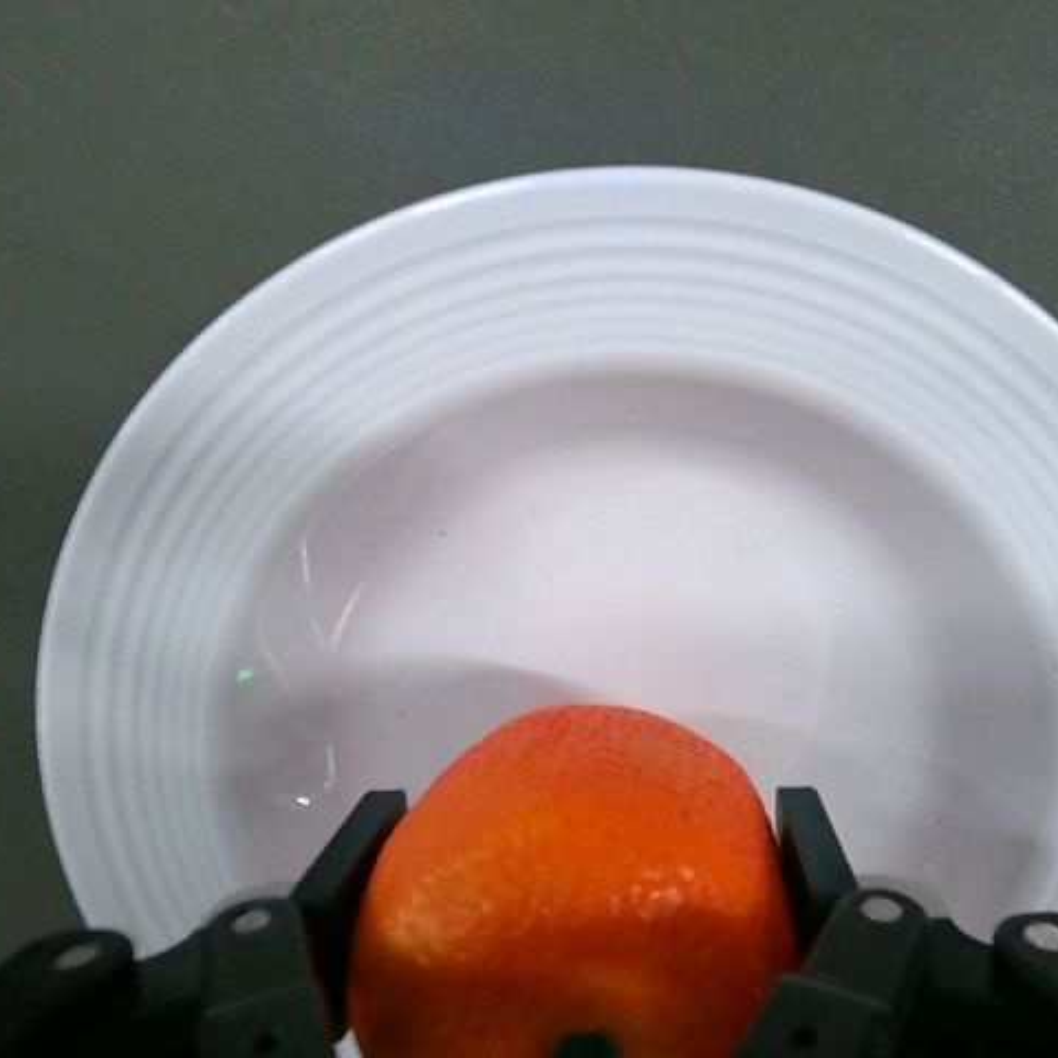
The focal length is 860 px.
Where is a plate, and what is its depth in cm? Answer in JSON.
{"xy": [708, 450], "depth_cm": 16.3}
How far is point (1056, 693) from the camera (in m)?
0.16
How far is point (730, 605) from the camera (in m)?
0.18
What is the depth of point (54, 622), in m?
0.15
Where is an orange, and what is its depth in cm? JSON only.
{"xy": [580, 882], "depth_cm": 11.0}
